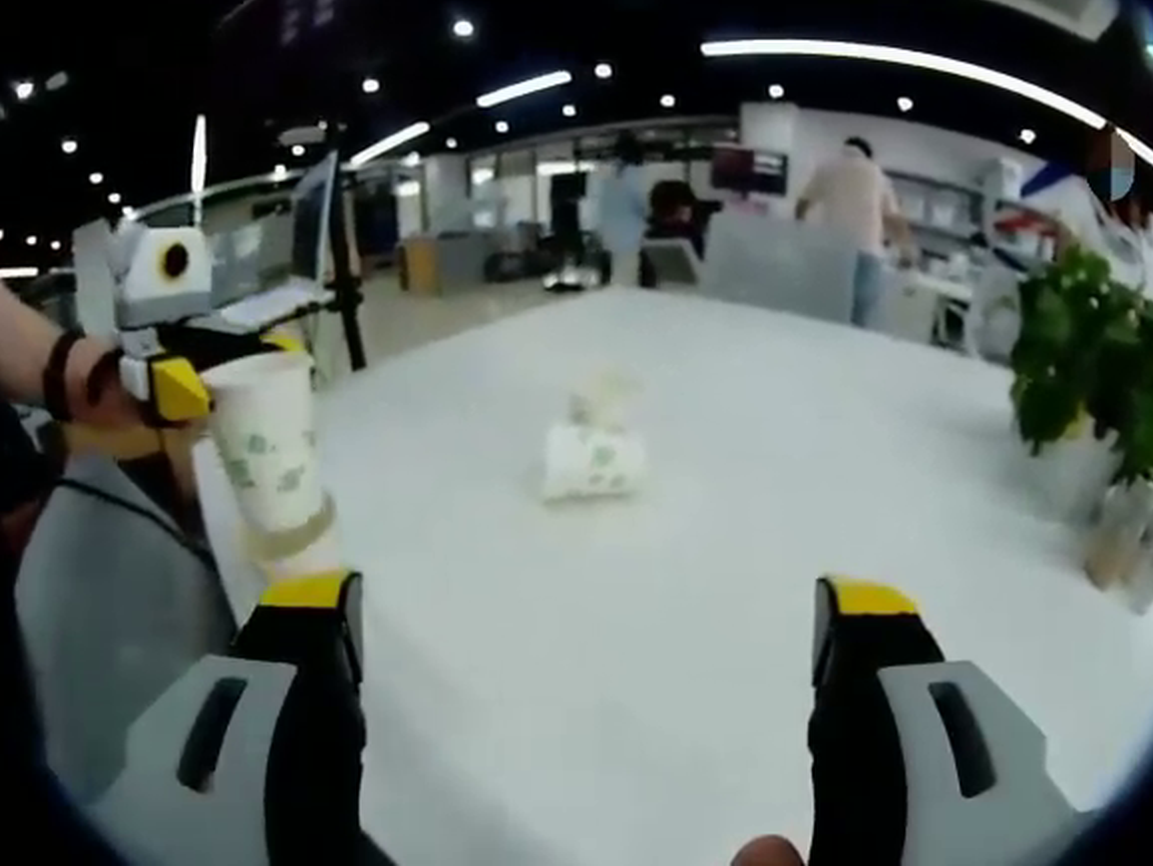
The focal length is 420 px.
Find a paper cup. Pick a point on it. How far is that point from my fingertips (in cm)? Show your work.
Where the fingertips would meet: at (619, 567), depth ≈ 12.8 cm
Paper cup: at (591, 461), depth ≈ 35.1 cm
Forward = object depth - fingertip depth = 35.1 - 12.8 = 22.3 cm
Right of the fingertips ≈ -0.5 cm
Down from the fingertips ≈ 0.1 cm
Distance = √(forward² + right² + down²) = √(22.3² + (-0.5)² + 0.1²) = 22.3 cm
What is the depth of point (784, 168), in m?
2.560
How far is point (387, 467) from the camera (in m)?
0.421
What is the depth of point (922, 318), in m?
2.049
